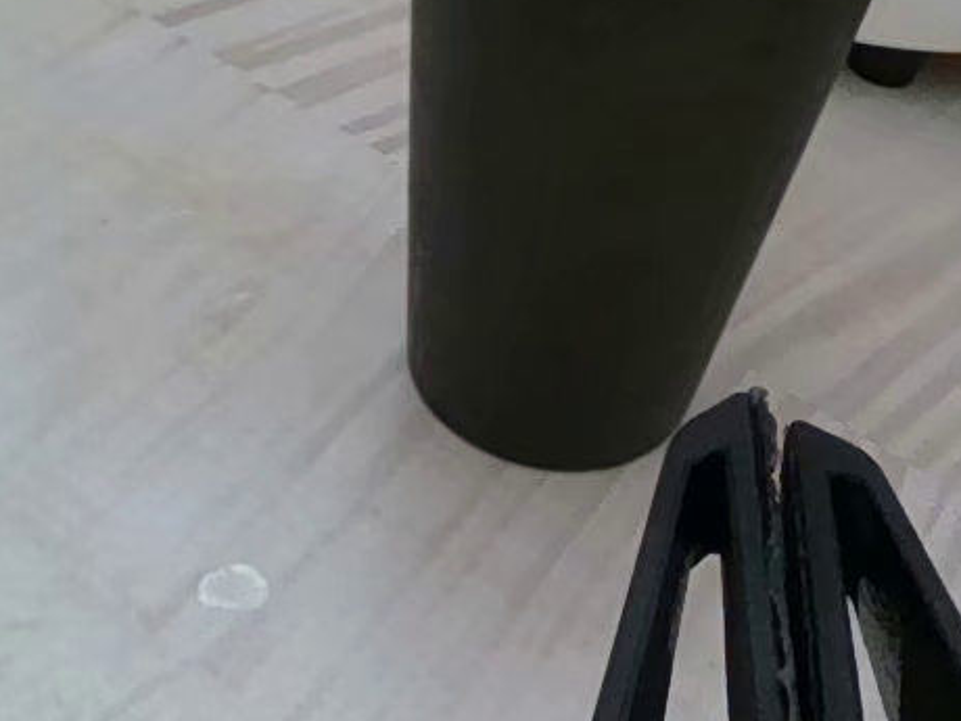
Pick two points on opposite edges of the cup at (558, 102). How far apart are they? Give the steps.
Physical span ≈ 7.1 cm
Edges: (410, 101), (824, 105)
Span in the image = √((824 − 410)² + (105 − 101)²) = 414 px
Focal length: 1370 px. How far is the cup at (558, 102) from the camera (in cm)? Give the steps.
Distance from the camera = focal length × physical span ÷ span in the image = 1370 × 7.1 ÷ 414 = 23.5 cm
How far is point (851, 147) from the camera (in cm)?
38.7
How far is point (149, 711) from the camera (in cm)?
23.1
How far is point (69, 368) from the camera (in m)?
0.278
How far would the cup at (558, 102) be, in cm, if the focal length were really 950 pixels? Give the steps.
Distance from the camera = focal length × physical span ÷ span in the image = 950 × 7.1 ÷ 414 = 16.3 cm
